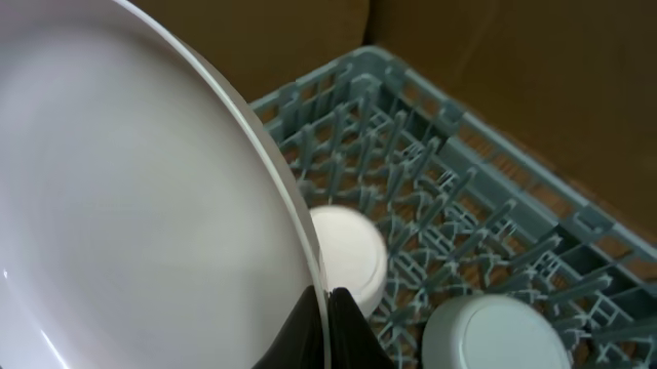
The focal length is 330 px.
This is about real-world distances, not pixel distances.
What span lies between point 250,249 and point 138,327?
0.062m

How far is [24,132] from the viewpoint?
0.387ft

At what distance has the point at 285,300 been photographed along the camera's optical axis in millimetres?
105

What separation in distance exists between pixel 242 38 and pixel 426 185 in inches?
11.96

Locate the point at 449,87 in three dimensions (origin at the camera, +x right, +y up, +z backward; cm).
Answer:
(20.2, 15.6, -54.4)

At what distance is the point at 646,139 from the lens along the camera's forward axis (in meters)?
0.386

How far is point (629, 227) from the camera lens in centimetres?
44.8

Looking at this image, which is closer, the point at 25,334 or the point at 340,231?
the point at 25,334

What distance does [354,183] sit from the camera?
1.429 ft

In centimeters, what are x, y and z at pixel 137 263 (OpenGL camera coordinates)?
(-6.9, -3.0, -12.1)

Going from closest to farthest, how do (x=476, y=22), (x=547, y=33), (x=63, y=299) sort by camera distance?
(x=63, y=299) → (x=547, y=33) → (x=476, y=22)

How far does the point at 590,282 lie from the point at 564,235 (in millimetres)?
69

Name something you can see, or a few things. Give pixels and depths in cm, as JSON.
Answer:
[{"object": "pale pink plate", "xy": [122, 214], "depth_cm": 11.9}]

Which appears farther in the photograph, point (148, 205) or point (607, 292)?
point (607, 292)

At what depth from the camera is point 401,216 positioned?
414mm

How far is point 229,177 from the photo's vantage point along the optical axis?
0.105 m

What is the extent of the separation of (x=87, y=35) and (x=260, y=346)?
0.114 metres

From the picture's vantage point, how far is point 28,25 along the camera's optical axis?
4.10 inches
